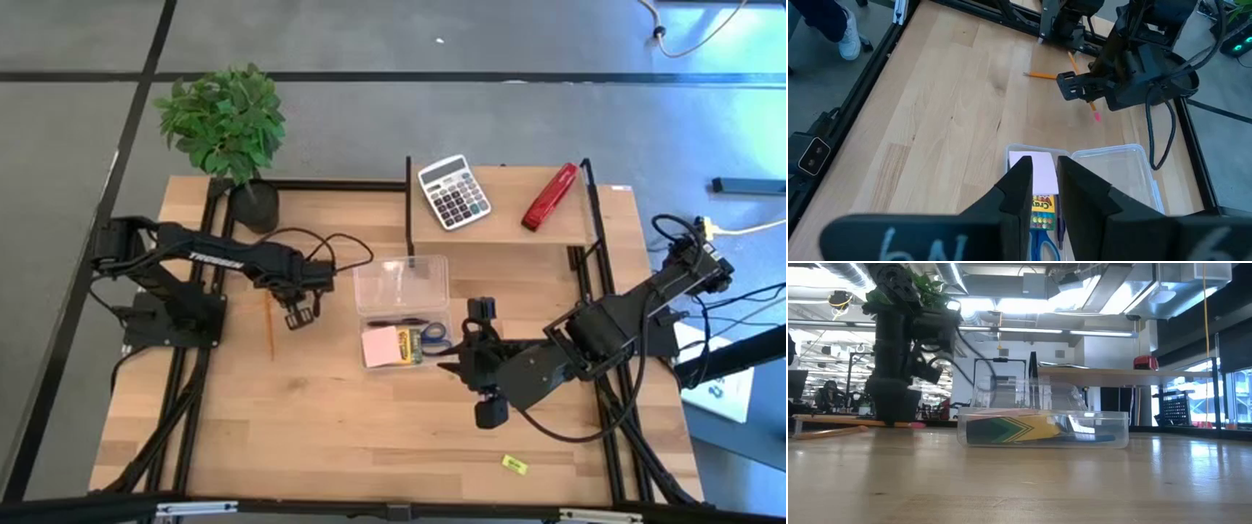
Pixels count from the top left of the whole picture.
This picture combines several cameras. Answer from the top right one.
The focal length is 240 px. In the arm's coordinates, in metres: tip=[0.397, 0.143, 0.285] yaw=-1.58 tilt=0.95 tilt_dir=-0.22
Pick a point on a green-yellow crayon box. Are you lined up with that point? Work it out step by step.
Green-yellow crayon box: at (1041, 207)
Where the gripper would land if it went straight down: (972, 240)
Error right in the picture ≈ 0.096 m
Error up in the picture ≈ 0.046 m
Picture right, in the arm's axes = (cos(yaw), sin(yaw)) = (cos(-1.58), sin(-1.58)) = (-0.009, -1.000)
Picture up, in the arm's axes = (-sin(yaw), cos(yaw)) = (1.000, -0.009)
Move = error right × picture right + error up × picture up = 0.096 × (-0.009, -1.000) + 0.046 × (1.000, -0.009) = (0.045, -0.096) m
New position = tip + move = (0.397, 0.143) + (0.045, -0.096) = (0.442, 0.047) m
Length of the move = √(0.045² + (-0.096)²) = 0.106 m
Lined up (within 0.02 m)? 0.106 ≥ 0.02, so no
